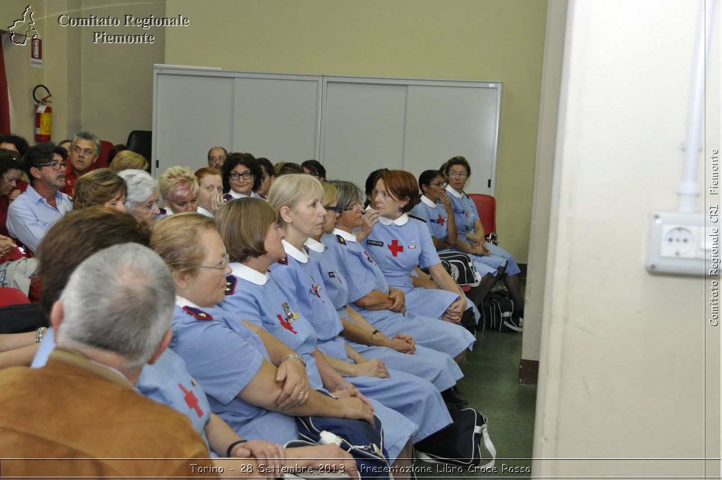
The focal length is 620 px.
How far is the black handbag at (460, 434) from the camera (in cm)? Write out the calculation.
Edge pixels: (414, 446), (494, 446)
Physical size ~ 32.3 cm
Apparent size = 494 - 414 = 80 px
Distance from the camera = focal length * physical size / apparent size = 620 * 32.3 / 80 = 250.3 cm
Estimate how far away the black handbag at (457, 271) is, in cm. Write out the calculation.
Edge pixels: (448, 251), (475, 286)
Physical size ~ 32.3 cm
Apparent size = sqrt((475 - 448)**2 + (286 - 251)**2) = 44 px
Distance from the camera = focal length * physical size / apparent size = 620 * 32.3 / 44 = 455.1 cm
